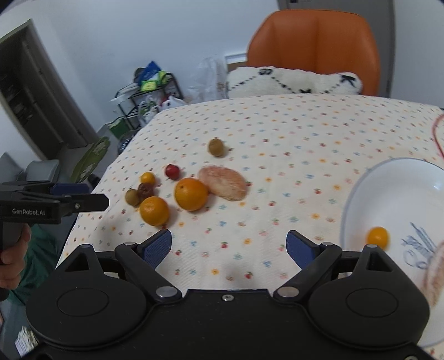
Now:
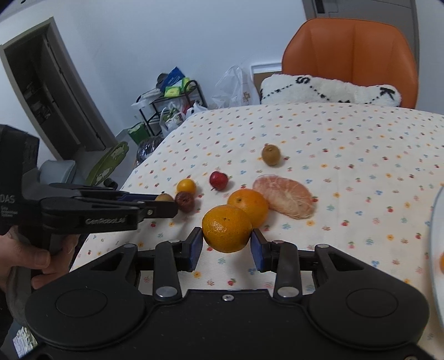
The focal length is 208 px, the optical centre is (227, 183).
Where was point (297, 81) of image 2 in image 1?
[260, 72]
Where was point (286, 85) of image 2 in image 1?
[249, 78]
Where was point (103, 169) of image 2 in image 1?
[86, 165]
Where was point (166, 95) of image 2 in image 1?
[143, 89]
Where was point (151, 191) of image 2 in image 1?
[122, 184]
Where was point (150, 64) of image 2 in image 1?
[127, 59]
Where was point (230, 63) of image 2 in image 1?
[204, 55]
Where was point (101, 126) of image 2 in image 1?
[82, 123]
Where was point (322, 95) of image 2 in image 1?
[283, 85]
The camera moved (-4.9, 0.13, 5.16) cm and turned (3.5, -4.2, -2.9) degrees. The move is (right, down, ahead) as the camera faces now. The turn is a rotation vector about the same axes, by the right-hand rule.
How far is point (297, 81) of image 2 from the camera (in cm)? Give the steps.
Same point in image 1: (260, 72)
Lens distortion: too large to triangulate
Depth ≈ 57.2 cm
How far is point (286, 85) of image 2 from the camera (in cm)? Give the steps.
Same point in image 1: (249, 78)
Lens distortion: too large to triangulate
Depth ≈ 59.2 cm
